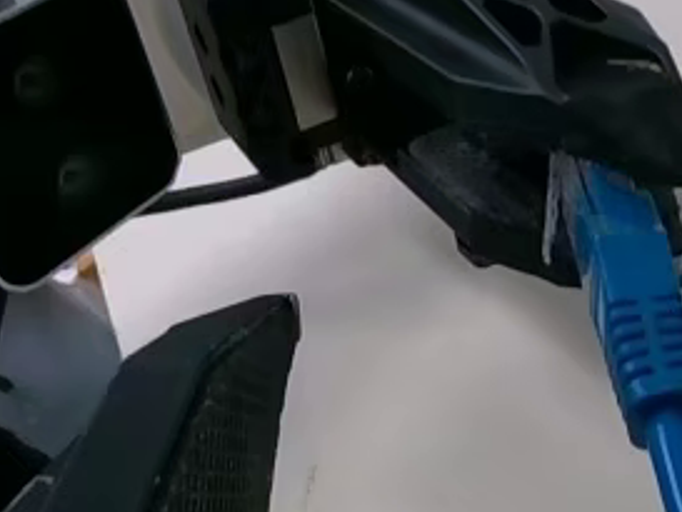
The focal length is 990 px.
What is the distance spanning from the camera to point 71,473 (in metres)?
0.069

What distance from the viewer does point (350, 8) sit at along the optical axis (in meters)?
0.154

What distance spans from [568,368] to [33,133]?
13.5 centimetres

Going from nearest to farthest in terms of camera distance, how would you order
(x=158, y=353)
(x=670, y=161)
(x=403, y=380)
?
(x=158, y=353)
(x=670, y=161)
(x=403, y=380)

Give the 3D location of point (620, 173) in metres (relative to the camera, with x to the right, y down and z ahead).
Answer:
(0.035, -0.010, 0.121)

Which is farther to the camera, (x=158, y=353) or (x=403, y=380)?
(x=403, y=380)

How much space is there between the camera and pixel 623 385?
0.111 meters

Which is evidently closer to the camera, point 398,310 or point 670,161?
point 670,161

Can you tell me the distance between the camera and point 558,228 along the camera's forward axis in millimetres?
141

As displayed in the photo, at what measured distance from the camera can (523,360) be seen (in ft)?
0.815

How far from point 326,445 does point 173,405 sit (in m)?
0.201

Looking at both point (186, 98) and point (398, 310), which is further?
point (398, 310)

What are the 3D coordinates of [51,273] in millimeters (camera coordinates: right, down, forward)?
(-50, 3, 179)

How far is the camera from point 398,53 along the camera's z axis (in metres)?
0.144

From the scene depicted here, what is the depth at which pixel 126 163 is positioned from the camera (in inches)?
7.19

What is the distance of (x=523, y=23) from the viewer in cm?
12.8

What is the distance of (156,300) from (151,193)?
0.189 meters

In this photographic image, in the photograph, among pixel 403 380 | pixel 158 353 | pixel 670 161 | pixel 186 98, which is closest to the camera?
pixel 158 353

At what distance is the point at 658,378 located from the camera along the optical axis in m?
0.109

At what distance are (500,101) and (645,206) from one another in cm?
2.3

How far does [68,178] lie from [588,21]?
0.094 m

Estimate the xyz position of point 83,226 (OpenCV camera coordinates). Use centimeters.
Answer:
(-4.5, -0.5, 18.1)

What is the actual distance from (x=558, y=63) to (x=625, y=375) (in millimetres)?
41
